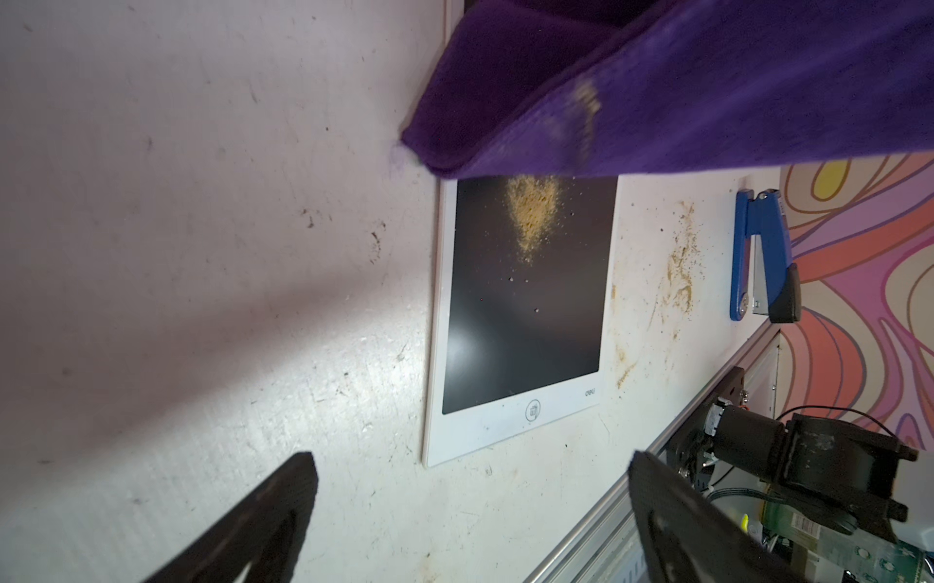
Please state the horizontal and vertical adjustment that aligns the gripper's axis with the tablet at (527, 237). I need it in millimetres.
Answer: right: 35 and up: 25
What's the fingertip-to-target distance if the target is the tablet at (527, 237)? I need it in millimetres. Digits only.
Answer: 130
